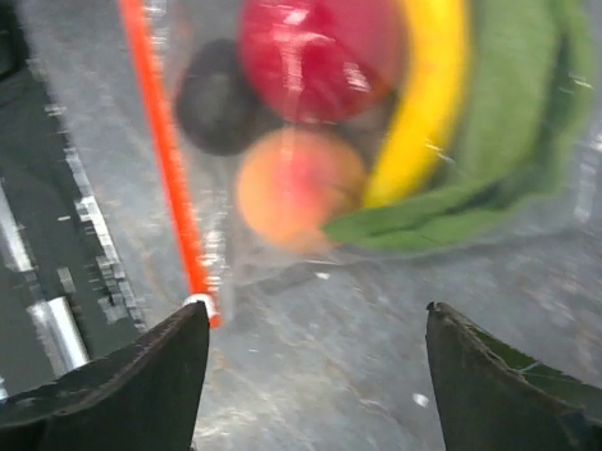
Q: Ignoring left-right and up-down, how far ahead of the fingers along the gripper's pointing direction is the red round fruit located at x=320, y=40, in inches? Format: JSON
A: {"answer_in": 5.0}
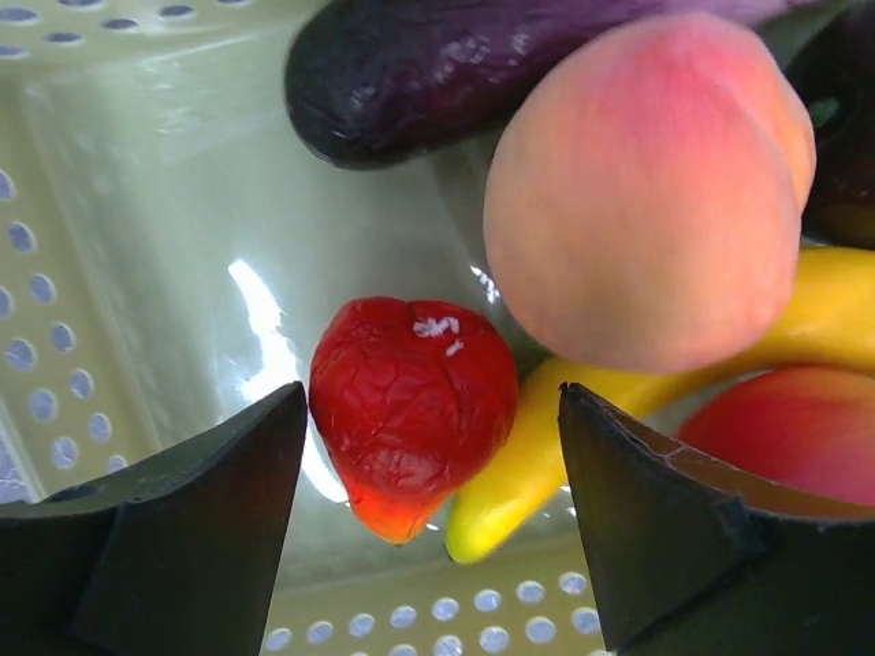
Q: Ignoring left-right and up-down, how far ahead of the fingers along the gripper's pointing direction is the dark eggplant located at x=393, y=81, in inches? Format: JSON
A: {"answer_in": 1.7}
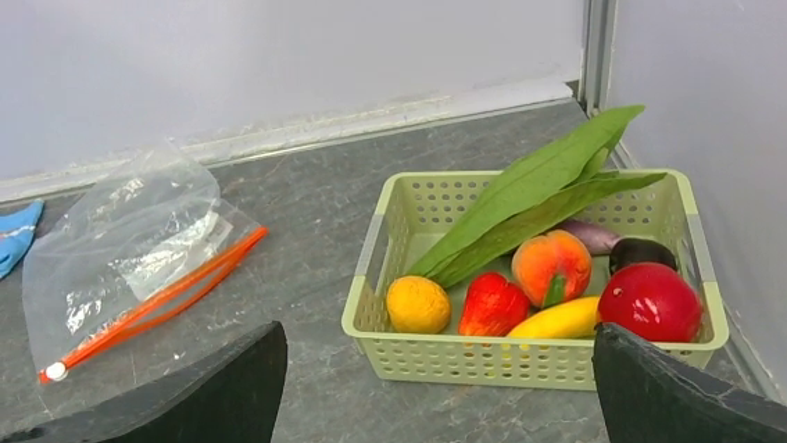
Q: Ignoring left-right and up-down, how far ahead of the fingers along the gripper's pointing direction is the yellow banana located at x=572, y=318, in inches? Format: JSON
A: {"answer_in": 7.1}
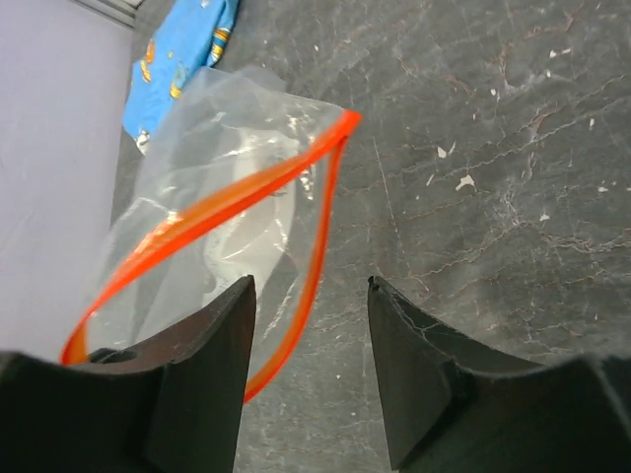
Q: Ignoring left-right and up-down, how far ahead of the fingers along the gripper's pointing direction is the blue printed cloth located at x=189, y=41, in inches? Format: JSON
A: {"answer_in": 15.0}
